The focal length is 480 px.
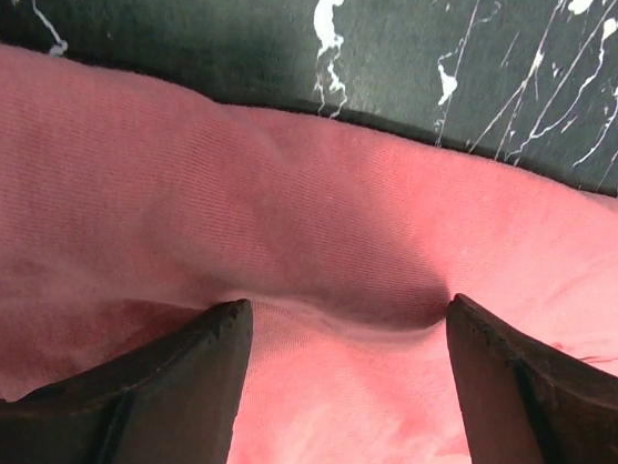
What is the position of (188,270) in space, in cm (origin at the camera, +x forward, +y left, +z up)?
(12.3, 3.0, -1.0)

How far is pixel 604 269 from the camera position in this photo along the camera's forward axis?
7.98 inches

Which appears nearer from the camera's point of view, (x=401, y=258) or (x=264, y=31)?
(x=264, y=31)

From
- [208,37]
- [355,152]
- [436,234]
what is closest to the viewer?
[208,37]

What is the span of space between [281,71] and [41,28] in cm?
4.7

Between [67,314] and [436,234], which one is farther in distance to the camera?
[436,234]

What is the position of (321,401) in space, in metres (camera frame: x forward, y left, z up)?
(0.183, -0.005, -0.065)

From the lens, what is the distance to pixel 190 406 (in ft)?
0.315

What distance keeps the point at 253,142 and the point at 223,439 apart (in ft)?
0.238

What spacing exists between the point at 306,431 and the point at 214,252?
0.339 ft

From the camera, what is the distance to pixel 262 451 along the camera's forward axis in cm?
18.8

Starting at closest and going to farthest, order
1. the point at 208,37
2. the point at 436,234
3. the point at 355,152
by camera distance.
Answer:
the point at 208,37, the point at 355,152, the point at 436,234

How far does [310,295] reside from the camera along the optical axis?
0.458 feet

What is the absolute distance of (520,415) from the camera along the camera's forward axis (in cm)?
7.8

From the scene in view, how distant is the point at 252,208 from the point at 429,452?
7.20 inches

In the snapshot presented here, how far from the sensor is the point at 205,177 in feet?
0.365

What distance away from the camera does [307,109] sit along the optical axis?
0.397ft

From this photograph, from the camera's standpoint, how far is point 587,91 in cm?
15.1

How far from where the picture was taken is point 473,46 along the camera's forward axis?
4.96 inches

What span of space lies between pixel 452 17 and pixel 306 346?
4.35 inches

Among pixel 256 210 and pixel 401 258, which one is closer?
pixel 256 210

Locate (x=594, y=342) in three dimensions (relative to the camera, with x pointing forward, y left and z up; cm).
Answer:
(24.5, -15.5, -6.0)

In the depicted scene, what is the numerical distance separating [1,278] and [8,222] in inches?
0.60
